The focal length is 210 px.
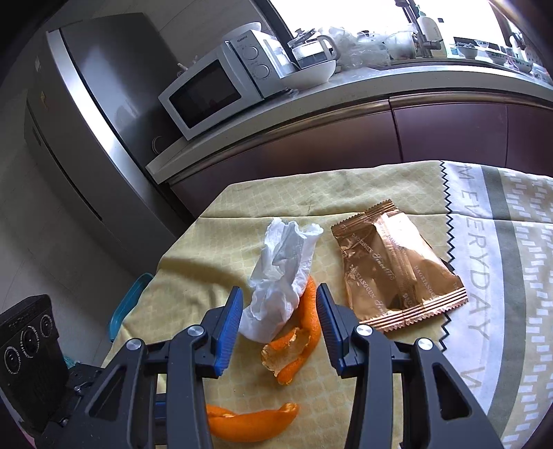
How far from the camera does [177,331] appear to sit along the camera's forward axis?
19.8 cm

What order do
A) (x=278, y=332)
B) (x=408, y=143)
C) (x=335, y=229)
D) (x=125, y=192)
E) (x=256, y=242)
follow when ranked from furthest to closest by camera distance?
(x=125, y=192) → (x=408, y=143) → (x=256, y=242) → (x=335, y=229) → (x=278, y=332)

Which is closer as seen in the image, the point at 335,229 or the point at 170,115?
the point at 335,229

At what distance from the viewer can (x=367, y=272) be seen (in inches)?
5.58

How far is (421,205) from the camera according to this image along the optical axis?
6.46 inches

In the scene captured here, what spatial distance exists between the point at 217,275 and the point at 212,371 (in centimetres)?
16.3

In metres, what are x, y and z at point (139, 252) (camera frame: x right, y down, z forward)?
(-0.729, 0.066, 0.944)

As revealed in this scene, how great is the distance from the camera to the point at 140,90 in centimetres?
57.2

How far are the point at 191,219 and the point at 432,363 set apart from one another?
862 millimetres

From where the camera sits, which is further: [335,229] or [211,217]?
[211,217]

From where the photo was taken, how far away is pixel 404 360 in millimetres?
63

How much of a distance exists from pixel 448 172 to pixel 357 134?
0.29 metres

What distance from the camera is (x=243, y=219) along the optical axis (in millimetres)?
284

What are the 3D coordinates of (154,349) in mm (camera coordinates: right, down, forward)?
(-52, 46, 69)

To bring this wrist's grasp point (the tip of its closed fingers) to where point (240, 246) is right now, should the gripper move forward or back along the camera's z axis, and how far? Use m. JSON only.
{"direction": "forward", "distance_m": 0.120}

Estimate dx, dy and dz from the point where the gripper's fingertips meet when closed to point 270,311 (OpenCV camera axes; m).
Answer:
(-0.006, 0.011, 0.007)

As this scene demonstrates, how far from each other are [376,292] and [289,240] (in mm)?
71

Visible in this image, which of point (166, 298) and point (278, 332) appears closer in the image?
point (278, 332)

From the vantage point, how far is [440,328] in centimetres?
9.8

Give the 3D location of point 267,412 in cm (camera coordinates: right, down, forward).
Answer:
(-0.7, 10.6, 9.9)

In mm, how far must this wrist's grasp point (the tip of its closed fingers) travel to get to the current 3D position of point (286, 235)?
44

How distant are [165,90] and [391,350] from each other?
920 mm

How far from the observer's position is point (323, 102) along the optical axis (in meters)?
0.37

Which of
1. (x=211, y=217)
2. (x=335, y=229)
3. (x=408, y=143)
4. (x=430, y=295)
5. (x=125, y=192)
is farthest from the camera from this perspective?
(x=125, y=192)

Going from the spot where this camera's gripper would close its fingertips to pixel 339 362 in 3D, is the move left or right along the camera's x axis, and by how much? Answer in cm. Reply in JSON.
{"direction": "right", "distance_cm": 2.2}

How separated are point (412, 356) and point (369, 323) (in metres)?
0.06

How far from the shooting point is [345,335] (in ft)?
0.25
